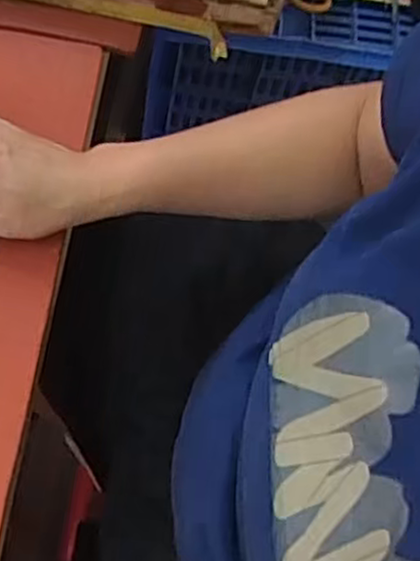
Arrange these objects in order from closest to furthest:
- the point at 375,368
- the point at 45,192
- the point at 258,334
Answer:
the point at 375,368 < the point at 45,192 < the point at 258,334

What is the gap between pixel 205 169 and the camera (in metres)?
0.47

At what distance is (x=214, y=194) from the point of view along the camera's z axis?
0.48m

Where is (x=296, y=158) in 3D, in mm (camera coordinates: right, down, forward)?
(57, -81, 474)

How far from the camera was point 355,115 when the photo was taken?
1.553 ft

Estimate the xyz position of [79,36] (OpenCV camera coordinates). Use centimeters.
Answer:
(-10.0, -18.9, 52.7)

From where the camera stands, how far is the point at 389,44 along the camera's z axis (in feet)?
3.07

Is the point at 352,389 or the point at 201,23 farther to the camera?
the point at 201,23

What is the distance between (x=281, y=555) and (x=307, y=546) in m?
0.02

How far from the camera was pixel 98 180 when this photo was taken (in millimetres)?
450

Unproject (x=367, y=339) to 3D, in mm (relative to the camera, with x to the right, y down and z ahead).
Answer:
(66, 24, 314)

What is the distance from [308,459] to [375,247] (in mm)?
99

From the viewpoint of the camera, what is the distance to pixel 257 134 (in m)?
0.48

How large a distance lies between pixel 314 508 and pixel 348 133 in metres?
0.25

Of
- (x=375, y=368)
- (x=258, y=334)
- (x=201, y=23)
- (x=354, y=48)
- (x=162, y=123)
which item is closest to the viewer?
(x=375, y=368)

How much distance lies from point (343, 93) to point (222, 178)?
0.338 feet

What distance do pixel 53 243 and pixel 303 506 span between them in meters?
0.24

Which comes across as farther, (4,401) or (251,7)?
(251,7)

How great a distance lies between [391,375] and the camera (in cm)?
30.5

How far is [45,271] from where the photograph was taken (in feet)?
1.53

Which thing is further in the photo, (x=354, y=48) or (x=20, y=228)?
(x=354, y=48)

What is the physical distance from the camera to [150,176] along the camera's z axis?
460 mm

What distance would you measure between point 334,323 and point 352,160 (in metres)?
0.18
